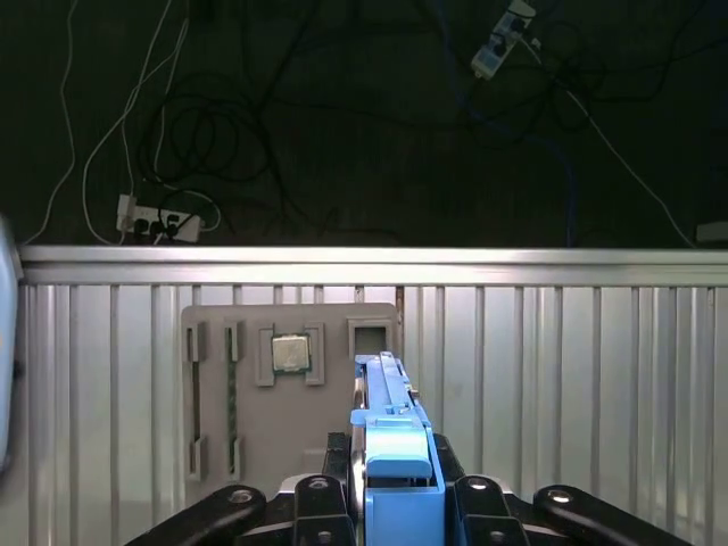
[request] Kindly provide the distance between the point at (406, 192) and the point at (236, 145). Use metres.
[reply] Estimated: 0.500 m.
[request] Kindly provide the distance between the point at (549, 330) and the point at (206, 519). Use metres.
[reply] Estimated: 0.417 m.
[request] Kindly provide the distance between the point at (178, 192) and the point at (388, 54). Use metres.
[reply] Estimated: 0.711 m.
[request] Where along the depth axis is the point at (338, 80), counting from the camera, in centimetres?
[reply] Approximately 126.2 cm.
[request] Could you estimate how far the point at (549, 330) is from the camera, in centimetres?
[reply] Around 44.9 cm.
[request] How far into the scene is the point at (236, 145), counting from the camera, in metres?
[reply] Close to 1.264 m.
